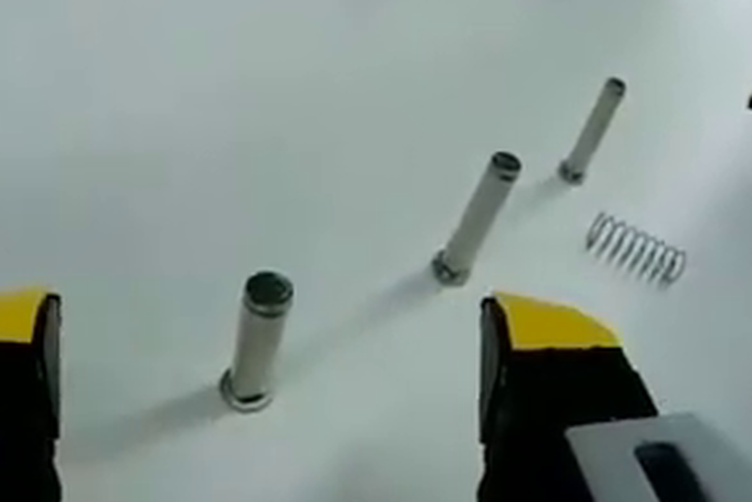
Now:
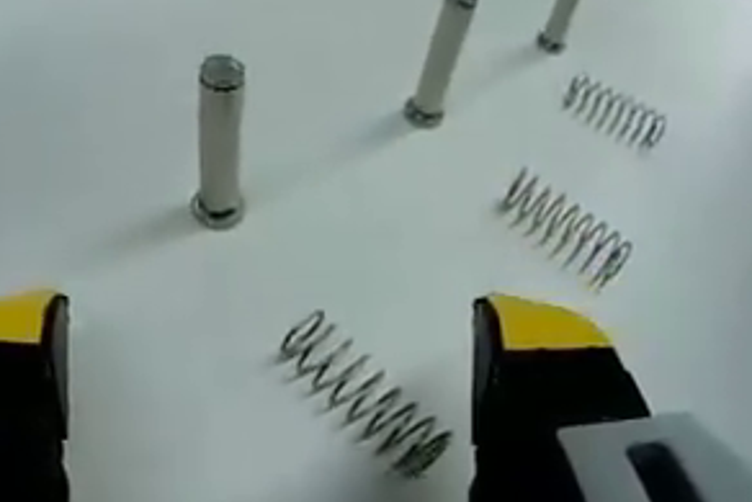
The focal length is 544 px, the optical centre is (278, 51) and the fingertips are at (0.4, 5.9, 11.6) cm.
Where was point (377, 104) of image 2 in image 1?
[402, 255]
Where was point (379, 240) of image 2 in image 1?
[412, 416]
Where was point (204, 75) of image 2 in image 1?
[249, 299]
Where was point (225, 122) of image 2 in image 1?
[267, 337]
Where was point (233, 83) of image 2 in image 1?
[279, 310]
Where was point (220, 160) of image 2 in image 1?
[256, 360]
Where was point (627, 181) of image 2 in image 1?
[648, 319]
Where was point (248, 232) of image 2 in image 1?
[278, 414]
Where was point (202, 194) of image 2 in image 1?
[232, 378]
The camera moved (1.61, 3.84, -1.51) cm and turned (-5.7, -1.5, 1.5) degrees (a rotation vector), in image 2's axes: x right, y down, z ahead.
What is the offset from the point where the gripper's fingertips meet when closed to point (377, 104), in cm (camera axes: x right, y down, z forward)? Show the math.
In image 1: (402, 255)
Lens distortion: too large to triangulate
Depth ≈ 22.1 cm
Right of the camera = (x - centre x) · depth / focal length = (377 - 278) · 22.1 / 544 = 4.0 cm
Down from the camera = (y - centre y) · depth / focal length = (104 - 51) · 22.1 / 544 = 2.2 cm
Offset = (right, down, depth) - fingertips = (4.0, 2.2, 22.1) - (0.4, 5.9, 11.6) = (3.6, -3.7, 10.5) cm
If I closed now, would that point be between the fingertips? no
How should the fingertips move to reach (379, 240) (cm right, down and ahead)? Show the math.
In image 1: (412, 416)
Lens distortion: too large to triangulate
Depth ≈ 16.5 cm
Right of the camera ≈ 3.3 cm
Down from the camera ≈ 6.1 cm
Offset = (right, down, depth) - fingertips = (3.3, 6.1, 16.5) - (0.4, 5.9, 11.6) = (2.9, 0.2, 4.9) cm
If I closed now, would that point be between the fingertips? no
